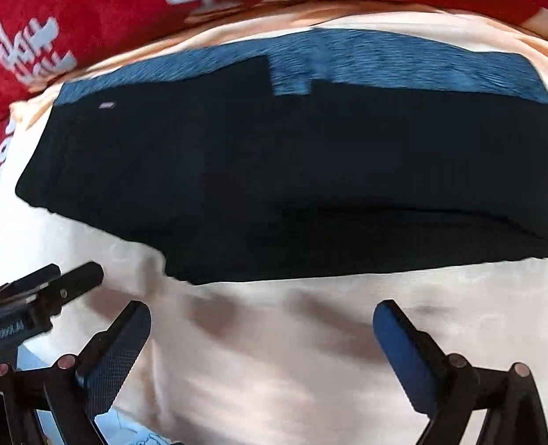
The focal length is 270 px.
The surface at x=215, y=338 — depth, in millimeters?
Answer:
About 207 mm
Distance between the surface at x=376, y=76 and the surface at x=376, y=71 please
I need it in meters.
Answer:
About 0.004 m
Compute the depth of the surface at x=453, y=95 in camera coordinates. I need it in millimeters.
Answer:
About 149 mm
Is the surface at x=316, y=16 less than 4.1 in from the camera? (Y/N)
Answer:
N
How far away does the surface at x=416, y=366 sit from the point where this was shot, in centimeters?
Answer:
About 7.2 cm
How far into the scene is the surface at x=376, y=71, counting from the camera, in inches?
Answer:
About 6.5 in
